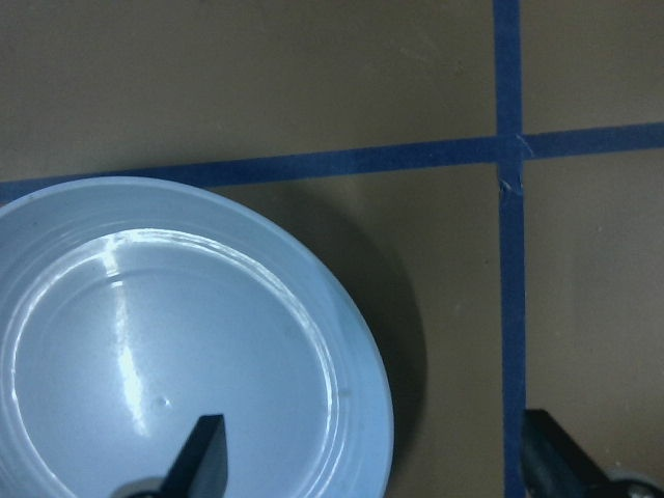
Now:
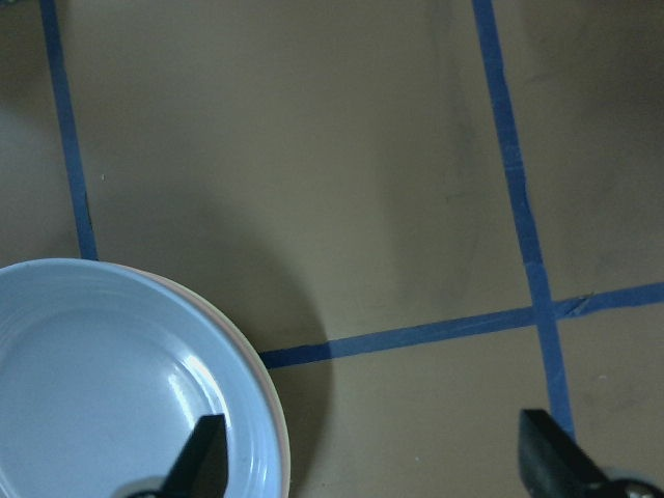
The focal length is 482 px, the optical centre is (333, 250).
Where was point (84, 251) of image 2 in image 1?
out of view
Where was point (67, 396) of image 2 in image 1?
out of view
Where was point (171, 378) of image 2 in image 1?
out of view
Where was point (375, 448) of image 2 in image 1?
out of view
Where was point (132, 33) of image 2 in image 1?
out of view
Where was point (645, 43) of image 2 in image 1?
out of view
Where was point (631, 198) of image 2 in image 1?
[78, 34]
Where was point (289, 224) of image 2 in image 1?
out of view
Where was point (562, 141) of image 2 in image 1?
out of view
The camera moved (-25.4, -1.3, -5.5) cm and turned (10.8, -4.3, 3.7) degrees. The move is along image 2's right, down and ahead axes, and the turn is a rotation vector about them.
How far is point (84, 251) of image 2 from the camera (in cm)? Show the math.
In image 1: out of view, so can't triangulate
Depth ≈ 30.0 cm
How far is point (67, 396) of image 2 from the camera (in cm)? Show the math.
In image 1: out of view, so can't triangulate
Depth ≈ 28.9 cm
